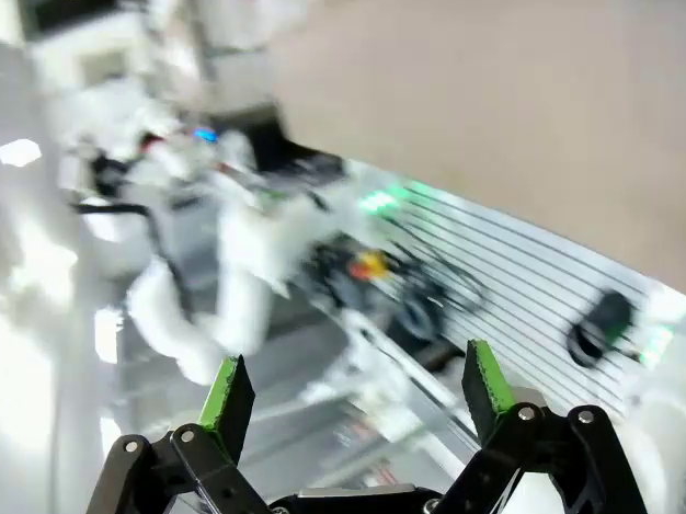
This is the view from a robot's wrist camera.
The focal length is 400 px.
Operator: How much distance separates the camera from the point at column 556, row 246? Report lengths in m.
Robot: 0.591
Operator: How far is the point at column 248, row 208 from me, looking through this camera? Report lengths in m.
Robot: 0.905
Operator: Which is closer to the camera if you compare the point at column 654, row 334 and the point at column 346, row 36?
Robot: point at column 654, row 334
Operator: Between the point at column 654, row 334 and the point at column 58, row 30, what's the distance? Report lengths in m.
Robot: 5.124
